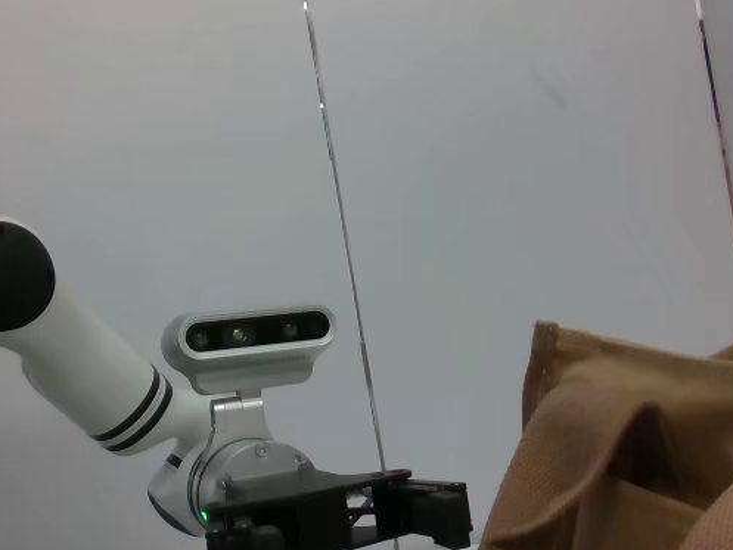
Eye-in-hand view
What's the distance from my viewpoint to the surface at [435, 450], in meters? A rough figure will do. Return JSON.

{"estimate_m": 0.86}

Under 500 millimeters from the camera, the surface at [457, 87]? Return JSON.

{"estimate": false}

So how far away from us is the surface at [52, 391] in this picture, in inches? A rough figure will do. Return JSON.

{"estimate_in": 20}

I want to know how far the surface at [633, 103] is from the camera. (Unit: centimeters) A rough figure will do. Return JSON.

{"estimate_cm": 91}

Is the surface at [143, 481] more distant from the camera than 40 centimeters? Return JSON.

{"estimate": true}

